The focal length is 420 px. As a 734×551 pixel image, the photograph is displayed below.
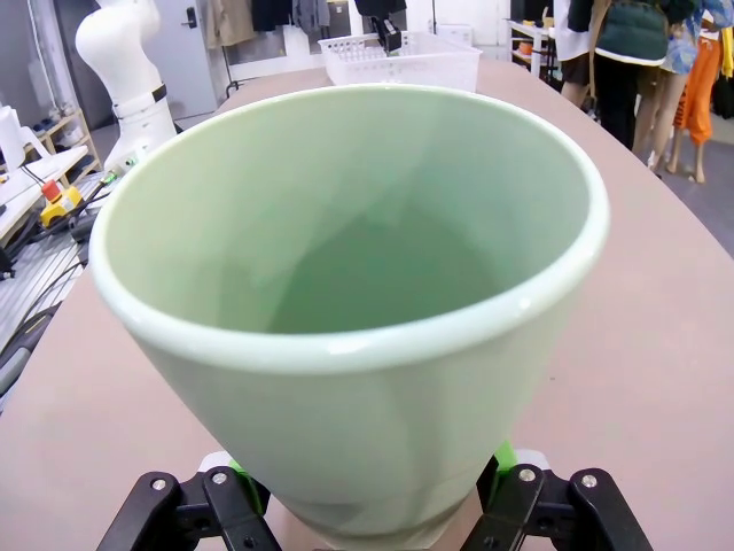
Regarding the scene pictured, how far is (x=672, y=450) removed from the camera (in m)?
0.16

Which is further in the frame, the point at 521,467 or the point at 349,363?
the point at 521,467

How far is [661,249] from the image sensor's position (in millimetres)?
279

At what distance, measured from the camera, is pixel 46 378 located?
23.4 cm

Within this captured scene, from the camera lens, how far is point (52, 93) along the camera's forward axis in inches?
91.52

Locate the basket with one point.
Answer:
[401, 56]

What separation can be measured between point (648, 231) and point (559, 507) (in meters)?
0.30

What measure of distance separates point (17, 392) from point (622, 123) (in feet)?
6.73

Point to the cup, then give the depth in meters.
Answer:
(354, 299), 0.135 meters

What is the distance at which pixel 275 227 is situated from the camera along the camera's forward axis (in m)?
0.12

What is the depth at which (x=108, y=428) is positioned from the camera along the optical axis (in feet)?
0.67

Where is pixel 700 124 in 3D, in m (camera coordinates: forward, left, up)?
(1.762, -1.932, 0.957)

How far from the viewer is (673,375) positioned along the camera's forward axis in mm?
196

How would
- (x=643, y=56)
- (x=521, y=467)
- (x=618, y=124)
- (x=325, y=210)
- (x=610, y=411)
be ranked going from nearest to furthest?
(x=521, y=467), (x=325, y=210), (x=610, y=411), (x=643, y=56), (x=618, y=124)

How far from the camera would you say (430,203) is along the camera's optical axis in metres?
0.11

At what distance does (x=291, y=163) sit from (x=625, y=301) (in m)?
0.24

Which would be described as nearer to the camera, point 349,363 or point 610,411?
point 349,363

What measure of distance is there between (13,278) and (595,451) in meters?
0.91

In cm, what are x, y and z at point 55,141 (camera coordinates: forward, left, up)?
(239.3, 242.0, 111.5)
